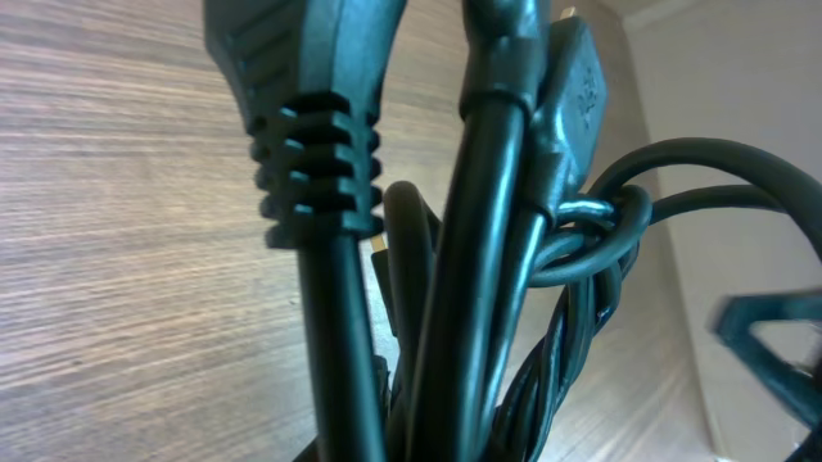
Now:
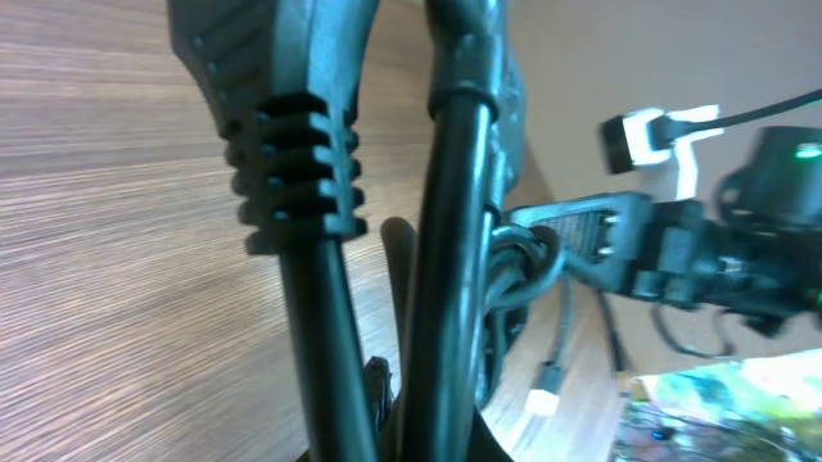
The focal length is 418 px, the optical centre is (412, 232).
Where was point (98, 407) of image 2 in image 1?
[176, 326]
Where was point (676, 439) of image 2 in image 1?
out of view
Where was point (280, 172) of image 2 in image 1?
on the gripper
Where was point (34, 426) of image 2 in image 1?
[114, 327]
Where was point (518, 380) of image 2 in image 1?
[591, 421]
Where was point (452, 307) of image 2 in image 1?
moved
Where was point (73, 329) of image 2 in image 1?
[171, 236]
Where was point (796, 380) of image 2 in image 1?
out of view
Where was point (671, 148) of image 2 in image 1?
out of view
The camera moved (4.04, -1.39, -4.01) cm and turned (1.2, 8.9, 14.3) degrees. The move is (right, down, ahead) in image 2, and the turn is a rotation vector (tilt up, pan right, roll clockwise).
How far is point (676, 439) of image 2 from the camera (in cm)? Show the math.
Same point in image 1: out of view, so can't triangulate
Estimated depth ≈ 217.9 cm
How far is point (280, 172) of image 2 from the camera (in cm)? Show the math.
Same point in image 1: it moves with the camera, so can't triangulate
Estimated depth ≈ 5.5 cm
